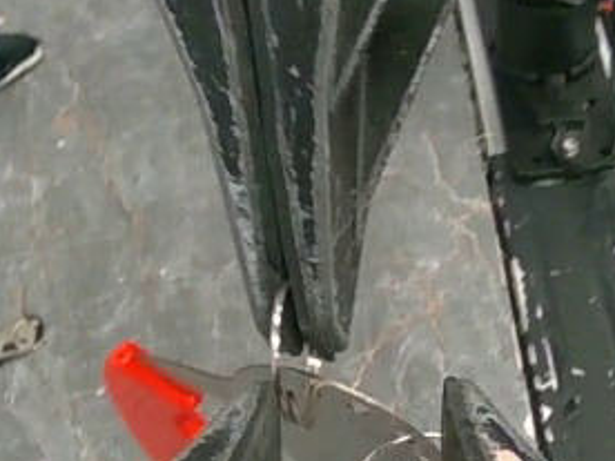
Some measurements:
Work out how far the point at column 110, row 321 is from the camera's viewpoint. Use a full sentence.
The camera is separated from the point at column 110, row 321 by 55 cm.
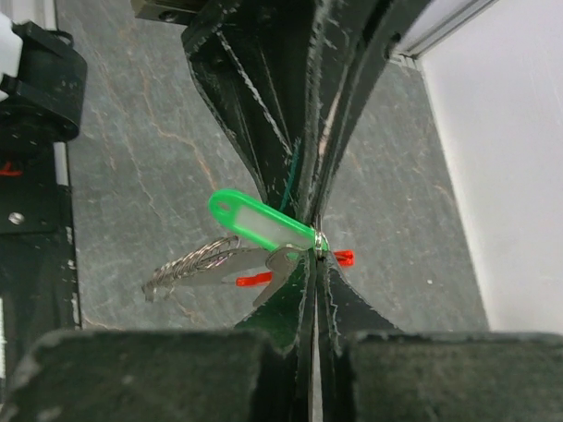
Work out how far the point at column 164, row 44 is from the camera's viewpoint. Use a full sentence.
The camera is separated from the point at column 164, row 44 by 56 cm.
